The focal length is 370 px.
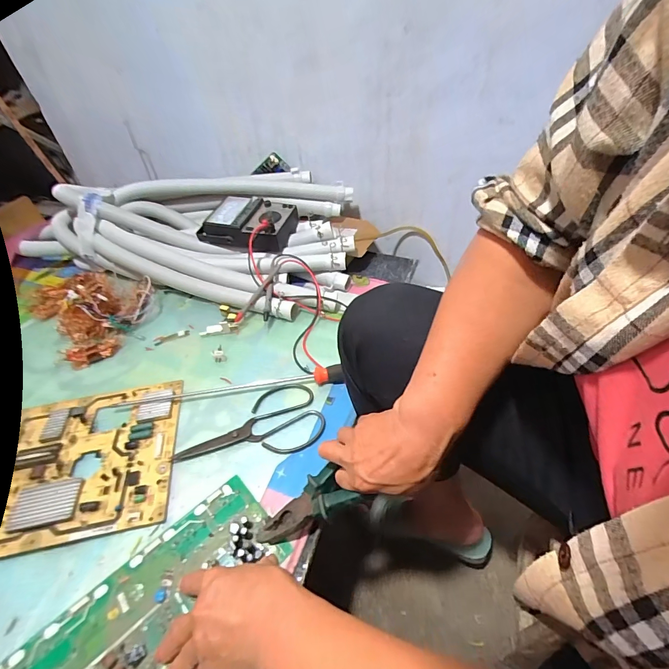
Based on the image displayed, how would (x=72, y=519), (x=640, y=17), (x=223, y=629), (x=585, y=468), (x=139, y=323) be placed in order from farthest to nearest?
(x=139, y=323), (x=72, y=519), (x=585, y=468), (x=223, y=629), (x=640, y=17)

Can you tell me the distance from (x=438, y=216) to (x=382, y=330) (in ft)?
1.79

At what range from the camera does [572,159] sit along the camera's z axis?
214mm

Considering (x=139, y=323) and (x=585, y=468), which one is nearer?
(x=585, y=468)

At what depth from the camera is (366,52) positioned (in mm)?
698

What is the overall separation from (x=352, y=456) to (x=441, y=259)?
664 millimetres

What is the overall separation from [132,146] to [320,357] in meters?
0.76

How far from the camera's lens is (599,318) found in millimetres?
207

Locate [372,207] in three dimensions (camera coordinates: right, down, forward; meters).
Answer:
(0.090, -0.297, 0.873)

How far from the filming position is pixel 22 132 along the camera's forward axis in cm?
89.1

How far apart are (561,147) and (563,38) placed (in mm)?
546

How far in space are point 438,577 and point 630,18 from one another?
72.6 cm

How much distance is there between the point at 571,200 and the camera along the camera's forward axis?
22.5 cm

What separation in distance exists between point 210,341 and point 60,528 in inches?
12.37

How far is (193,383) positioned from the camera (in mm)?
573

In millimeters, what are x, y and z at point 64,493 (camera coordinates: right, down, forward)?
(-324, 191, 448)

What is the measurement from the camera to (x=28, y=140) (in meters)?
0.91

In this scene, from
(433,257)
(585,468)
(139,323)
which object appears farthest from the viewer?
(433,257)

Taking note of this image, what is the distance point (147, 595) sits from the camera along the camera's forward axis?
0.38 m

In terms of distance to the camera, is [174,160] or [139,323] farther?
[174,160]

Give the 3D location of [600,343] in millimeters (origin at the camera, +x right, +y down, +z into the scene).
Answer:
(149, 5, 209)

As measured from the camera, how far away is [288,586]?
29.3 centimetres
